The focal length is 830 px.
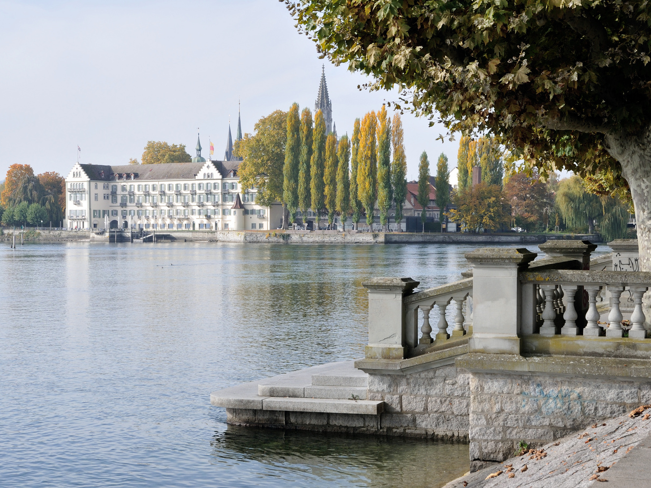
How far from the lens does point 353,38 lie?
11.6 meters

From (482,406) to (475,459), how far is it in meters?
0.68

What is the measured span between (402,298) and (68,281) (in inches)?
1643

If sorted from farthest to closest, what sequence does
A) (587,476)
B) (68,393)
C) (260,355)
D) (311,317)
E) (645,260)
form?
(311,317) > (260,355) > (68,393) > (645,260) > (587,476)

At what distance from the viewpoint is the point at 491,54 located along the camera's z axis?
439 inches

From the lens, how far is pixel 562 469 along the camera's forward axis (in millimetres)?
7457

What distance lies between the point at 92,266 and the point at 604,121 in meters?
60.8

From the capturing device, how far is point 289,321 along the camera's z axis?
90.3ft

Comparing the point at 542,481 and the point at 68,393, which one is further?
the point at 68,393

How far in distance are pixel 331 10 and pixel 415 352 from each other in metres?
4.77

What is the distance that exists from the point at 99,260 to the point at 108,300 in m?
42.1

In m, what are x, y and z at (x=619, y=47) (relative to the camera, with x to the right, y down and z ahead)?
(3.88, -2.60, 11.01)

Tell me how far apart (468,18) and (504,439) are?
5044 mm

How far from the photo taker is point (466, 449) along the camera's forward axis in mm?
10926

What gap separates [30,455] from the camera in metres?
11.6

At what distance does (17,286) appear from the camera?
45834 mm

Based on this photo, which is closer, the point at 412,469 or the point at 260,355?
the point at 412,469

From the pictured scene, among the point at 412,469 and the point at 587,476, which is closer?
the point at 587,476

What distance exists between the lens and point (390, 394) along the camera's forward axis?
11198mm

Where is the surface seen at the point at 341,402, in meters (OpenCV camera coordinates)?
(0.22, 2.21, 11.50)

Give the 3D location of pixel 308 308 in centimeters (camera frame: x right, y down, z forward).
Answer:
(-64, 248, 3151)

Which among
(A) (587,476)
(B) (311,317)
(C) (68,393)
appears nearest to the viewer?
(A) (587,476)

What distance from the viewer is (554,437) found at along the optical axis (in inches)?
377
